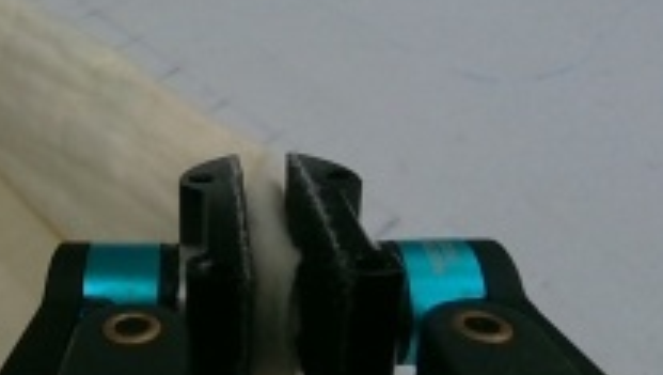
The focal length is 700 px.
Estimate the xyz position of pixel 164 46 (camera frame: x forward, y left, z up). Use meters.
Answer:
(0.209, 0.051, 0.043)

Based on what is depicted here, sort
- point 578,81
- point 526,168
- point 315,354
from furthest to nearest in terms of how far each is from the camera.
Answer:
point 578,81
point 526,168
point 315,354

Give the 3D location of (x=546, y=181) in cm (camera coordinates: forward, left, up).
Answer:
(19.6, -5.4, 0.2)

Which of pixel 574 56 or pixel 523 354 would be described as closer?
pixel 523 354

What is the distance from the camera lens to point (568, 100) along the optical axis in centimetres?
22.1

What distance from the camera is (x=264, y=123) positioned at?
19.2 centimetres

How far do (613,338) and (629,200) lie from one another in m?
0.045

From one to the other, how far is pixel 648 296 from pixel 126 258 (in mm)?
136

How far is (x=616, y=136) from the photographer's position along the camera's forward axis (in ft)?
0.697

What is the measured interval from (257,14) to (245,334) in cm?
16.7

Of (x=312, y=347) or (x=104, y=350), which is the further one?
(x=312, y=347)

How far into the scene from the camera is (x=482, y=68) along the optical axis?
22.5 cm

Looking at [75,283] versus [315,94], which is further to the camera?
[315,94]

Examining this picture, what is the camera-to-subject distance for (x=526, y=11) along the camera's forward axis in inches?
9.89

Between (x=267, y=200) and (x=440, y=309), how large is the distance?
3.4 centimetres

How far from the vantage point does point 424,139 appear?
0.199m

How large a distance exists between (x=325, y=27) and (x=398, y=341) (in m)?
0.163

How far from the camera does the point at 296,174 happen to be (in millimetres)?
98

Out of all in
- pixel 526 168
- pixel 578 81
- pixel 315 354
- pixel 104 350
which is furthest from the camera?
pixel 578 81

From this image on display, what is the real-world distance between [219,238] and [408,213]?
0.102 metres

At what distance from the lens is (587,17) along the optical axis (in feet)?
0.831

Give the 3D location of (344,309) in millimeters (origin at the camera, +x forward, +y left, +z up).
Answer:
(77, -1, -13)

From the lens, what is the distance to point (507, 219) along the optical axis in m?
0.184
